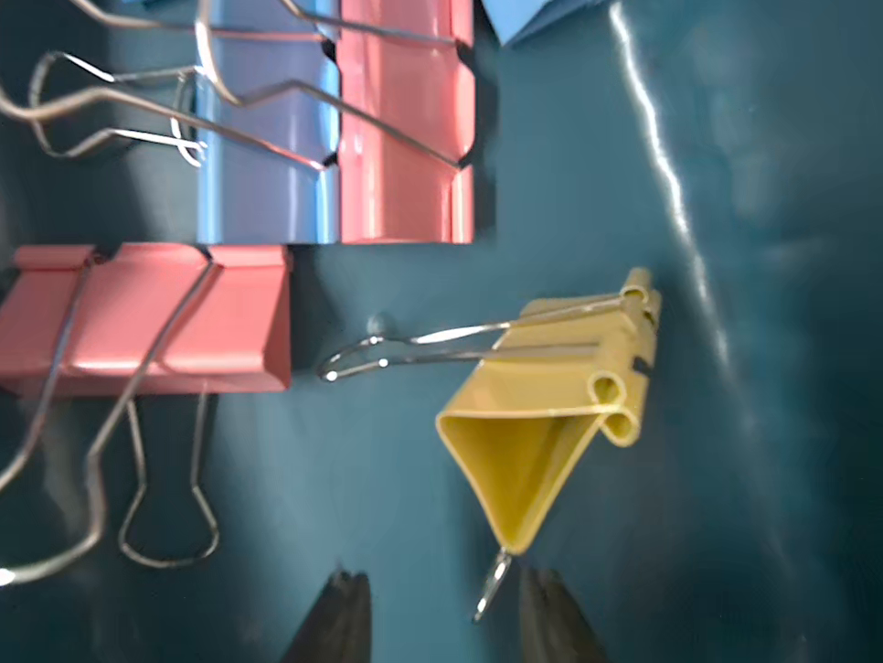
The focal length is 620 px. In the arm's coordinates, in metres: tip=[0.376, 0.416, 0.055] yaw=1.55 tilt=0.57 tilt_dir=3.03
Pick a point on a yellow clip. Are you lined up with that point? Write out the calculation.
Yellow clip: at (529, 457)
Spot straight below the gripper: (440, 532)
Offset right in the picture ≈ 0.010 m
Offset up in the picture ≈ 0.023 m
Picture right, in the arm's axes = (cos(yaw), sin(yaw)) = (cos(1.55), sin(1.55)) = (0.021, 1.000)
Picture up, in the arm's axes = (-sin(yaw), cos(yaw)) = (-1.000, 0.021)
Move = offset right · picture right + offset up · picture up = 0.010 · (0.021, 1.000) + 0.023 · (-1.000, 0.021) = (-0.023, 0.010) m
Goal = tip + move = (0.376, 0.416) + (-0.023, 0.010) = (0.353, 0.426) m
Length of the move = √((-0.023)² + 0.010²) = 0.025 m
Lined up (within 0.02 m)? 0.025 ≥ 0.02, so no
